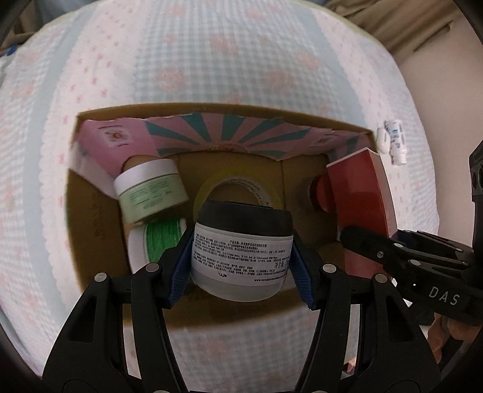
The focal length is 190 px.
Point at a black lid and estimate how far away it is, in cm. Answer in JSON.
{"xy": [237, 217], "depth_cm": 8.1}
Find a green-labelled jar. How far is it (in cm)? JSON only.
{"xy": [151, 187], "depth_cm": 14.3}
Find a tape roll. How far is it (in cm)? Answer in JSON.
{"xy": [267, 197], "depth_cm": 20.4}
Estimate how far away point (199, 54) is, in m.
0.235
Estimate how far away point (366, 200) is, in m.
0.112
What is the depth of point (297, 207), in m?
0.244
